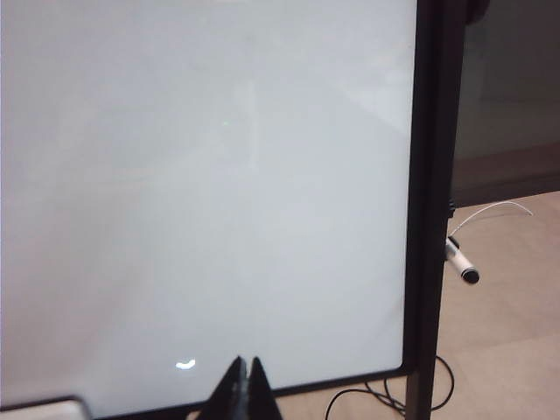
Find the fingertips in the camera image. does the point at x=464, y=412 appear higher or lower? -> Lower.
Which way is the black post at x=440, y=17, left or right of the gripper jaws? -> Right.
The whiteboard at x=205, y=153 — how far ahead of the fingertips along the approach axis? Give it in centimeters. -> 27.6 centimeters.
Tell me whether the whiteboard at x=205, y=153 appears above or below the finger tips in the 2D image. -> Above.
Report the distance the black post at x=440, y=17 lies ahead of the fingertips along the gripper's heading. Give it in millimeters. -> 301 millimeters.
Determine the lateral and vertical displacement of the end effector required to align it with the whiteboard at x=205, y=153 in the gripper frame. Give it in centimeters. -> 7.1 centimeters to the left, then 6.7 centimeters down.
